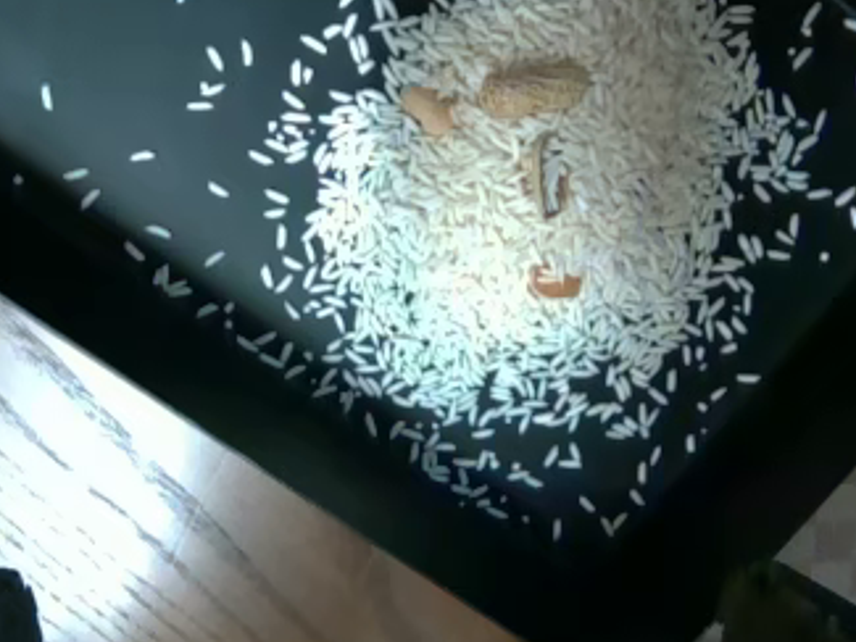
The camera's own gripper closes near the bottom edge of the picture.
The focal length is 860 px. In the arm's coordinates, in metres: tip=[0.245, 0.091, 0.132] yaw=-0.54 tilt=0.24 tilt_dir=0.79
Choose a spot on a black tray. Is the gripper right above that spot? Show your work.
Black tray: at (612, 606)
Where the gripper would land: (341, 318)
Error right in the image ≈ 0.077 m
Error up in the image ≈ -0.081 m
Image right, in the arm's axes = (cos(yaw), sin(yaw)) = (cos(-0.54), sin(-0.54)) = (0.858, -0.514)
Image up, in the arm's axes = (-sin(yaw), cos(yaw)) = (0.514, 0.858)
Move = error right * image right + error up * image up = 0.077 * (0.858, -0.514) + (-0.081) * (0.514, 0.858) = (0.024, -0.109) m
Goal = tip + move = (0.245, 0.091) + (0.024, -0.109) = (0.269, -0.018) m
Distance to move = sqrt(0.024^2 + (-0.109)^2) = 0.112 m
Lined up (within 0.02 m)? 0.112 >= 0.02, so no
